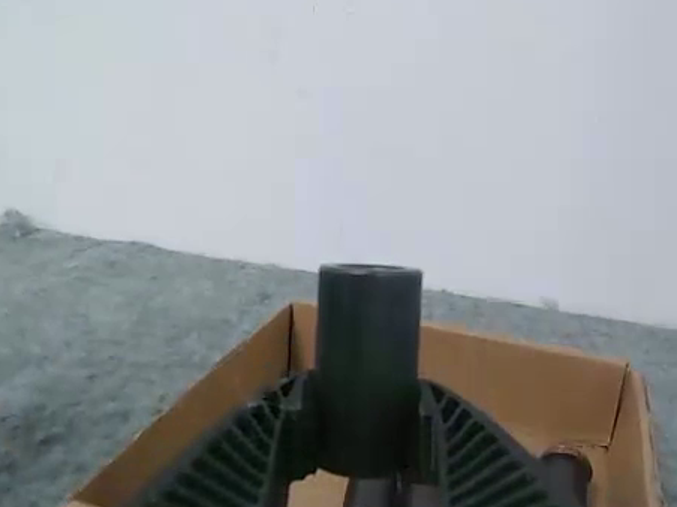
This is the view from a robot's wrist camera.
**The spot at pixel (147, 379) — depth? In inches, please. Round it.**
13 in

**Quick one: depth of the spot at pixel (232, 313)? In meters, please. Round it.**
0.41 m

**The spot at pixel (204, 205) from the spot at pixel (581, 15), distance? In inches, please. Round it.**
11 in

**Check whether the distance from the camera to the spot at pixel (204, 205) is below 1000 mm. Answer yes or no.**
Yes

